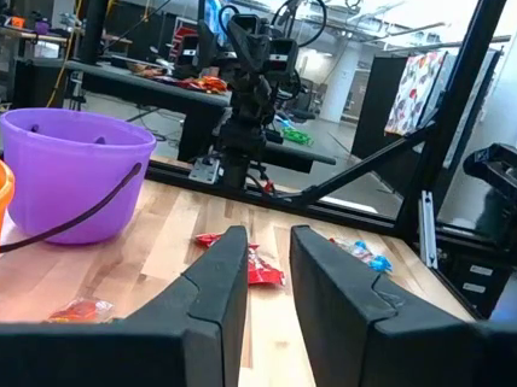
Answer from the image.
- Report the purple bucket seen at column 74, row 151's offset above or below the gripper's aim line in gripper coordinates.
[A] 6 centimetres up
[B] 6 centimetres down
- [B]
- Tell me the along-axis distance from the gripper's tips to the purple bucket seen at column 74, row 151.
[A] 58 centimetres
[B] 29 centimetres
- [B]
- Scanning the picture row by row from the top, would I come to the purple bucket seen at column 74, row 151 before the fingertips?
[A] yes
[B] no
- [A]
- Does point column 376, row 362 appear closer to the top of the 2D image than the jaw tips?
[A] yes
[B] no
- [B]
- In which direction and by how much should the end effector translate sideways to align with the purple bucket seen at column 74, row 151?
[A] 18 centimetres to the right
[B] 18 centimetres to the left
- [B]
